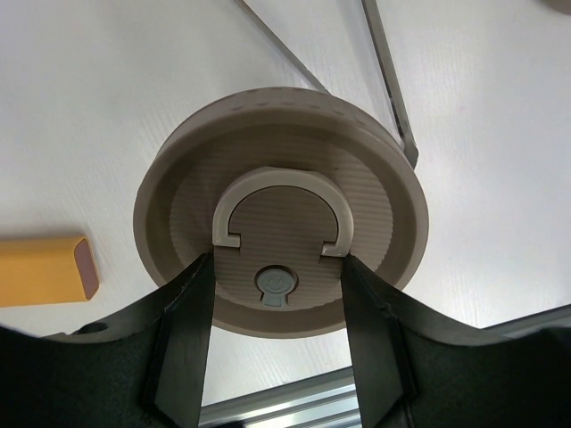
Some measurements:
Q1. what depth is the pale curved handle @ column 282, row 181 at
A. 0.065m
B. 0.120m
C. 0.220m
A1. B

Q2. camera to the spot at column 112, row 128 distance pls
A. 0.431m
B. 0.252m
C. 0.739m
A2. B

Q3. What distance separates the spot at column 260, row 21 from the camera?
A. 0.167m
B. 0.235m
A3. B

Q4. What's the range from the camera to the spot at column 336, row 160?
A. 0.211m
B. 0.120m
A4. B

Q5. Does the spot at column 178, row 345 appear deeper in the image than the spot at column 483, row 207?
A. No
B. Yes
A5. A

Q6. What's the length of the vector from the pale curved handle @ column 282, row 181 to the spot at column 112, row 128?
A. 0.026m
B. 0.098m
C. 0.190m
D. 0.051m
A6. C

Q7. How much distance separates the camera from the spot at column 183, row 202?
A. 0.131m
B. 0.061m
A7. A

